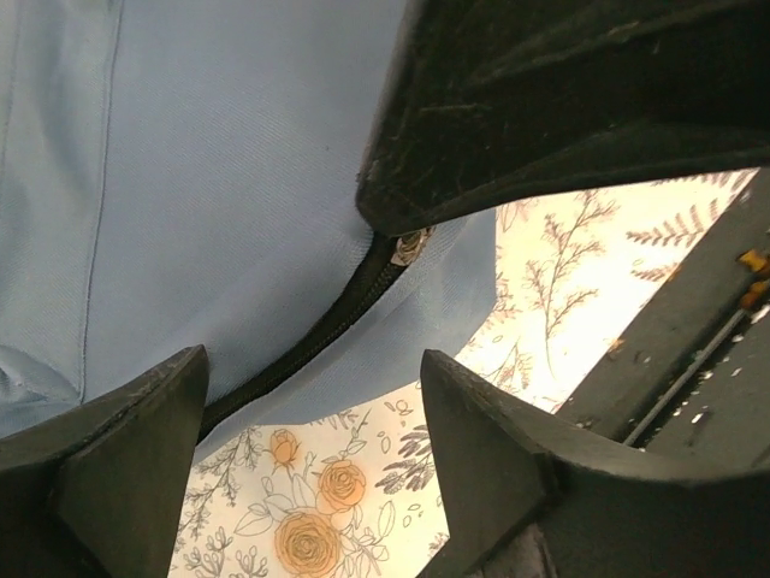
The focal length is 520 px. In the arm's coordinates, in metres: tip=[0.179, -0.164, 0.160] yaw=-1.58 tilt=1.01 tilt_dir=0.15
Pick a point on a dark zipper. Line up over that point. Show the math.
Dark zipper: pixel (331, 322)
Spot straight below the gripper: (306, 359)
Gap right in the image ≈ 0.009 m
Gap up in the image ≈ 0.010 m
Image right, in the arm's axes = (cos(yaw), sin(yaw)) = (cos(-1.58), sin(-1.58)) = (-0.009, -1.000)
Image up, in the arm's axes = (-sin(yaw), cos(yaw)) = (1.000, -0.009)
Move = gap right × image right + gap up × image up = 0.009 × (-0.009, -1.000) + 0.010 × (1.000, -0.009) = (0.010, -0.009) m
New position = tip + move = (0.179, -0.164) + (0.010, -0.009) = (0.189, -0.173) m
Length of the move = √(0.010² + (-0.009)²) = 0.013 m
Lined up already (within 0.02 m)? 0.013 < 0.02, so yes
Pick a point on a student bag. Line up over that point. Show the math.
Student bag: pixel (163, 182)
Spot straight below the gripper: (306, 359)
Gap right in the image ≈ -0.073 m
Gap up in the image ≈ 0.072 m
Image right, in the arm's axes = (cos(yaw), sin(yaw)) = (cos(-1.58), sin(-1.58)) = (-0.009, -1.000)
Image up, in the arm's axes = (-sin(yaw), cos(yaw)) = (1.000, -0.009)
Move = gap right × image right + gap up × image up = -0.073 × (-0.009, -1.000) + 0.072 × (1.000, -0.009) = (0.073, 0.072) m
New position = tip + move = (0.179, -0.164) + (0.073, 0.072) = (0.252, -0.092) m
Length of the move = √(0.073² + 0.072²) = 0.103 m
Lined up already (within 0.02 m)? 0.103 ≥ 0.02, so no
